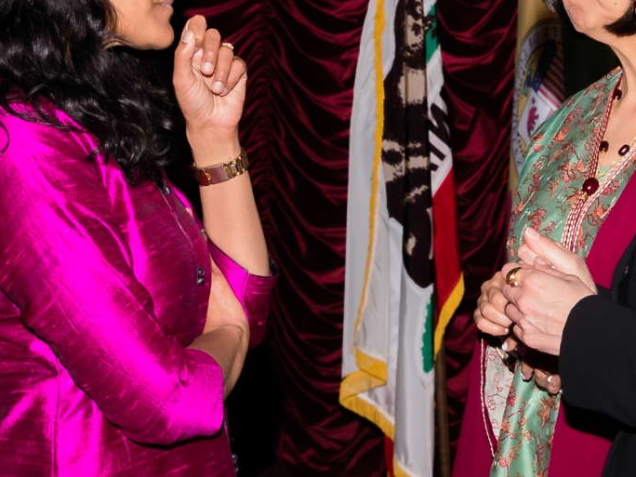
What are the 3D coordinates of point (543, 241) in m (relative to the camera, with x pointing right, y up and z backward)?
(0.30, 0.00, -1.46)

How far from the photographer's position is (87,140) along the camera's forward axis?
4.60ft

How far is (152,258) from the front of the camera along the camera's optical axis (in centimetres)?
146

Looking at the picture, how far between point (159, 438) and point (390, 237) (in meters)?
2.11

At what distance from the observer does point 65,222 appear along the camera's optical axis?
4.33ft

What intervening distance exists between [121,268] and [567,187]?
3.34ft

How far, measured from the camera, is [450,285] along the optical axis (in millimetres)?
3489

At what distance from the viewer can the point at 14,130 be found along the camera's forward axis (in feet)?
4.41

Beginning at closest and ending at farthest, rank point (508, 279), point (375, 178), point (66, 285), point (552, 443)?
point (66, 285) → point (508, 279) → point (552, 443) → point (375, 178)

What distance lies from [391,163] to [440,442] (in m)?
0.91

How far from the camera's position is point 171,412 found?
1.36m

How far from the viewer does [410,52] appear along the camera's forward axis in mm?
3389

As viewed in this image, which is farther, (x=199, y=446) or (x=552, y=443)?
(x=552, y=443)

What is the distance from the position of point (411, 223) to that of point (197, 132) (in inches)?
68.2

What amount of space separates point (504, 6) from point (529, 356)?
2.00 m

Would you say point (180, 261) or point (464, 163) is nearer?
point (180, 261)

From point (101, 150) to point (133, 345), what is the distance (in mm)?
254

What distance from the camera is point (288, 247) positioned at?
4.14m

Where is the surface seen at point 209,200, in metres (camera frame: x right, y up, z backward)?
(-0.17, 0.06, -1.74)

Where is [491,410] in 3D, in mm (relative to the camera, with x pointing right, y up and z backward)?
(331, -327, -2134)

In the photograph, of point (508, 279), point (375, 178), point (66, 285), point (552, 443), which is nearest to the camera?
point (66, 285)

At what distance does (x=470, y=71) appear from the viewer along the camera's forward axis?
12.4ft

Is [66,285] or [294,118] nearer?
[66,285]
